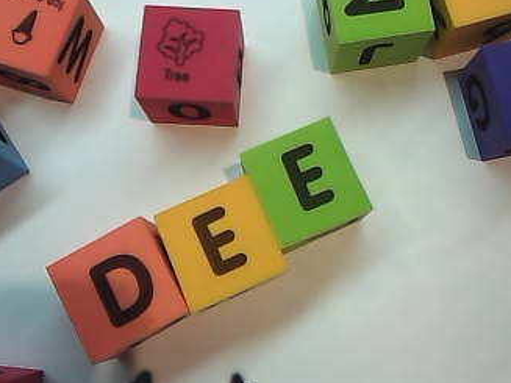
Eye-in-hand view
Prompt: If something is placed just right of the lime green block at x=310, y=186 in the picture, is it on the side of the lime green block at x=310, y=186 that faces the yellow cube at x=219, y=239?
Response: no

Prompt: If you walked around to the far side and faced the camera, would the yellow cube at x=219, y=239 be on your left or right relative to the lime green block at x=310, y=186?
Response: right

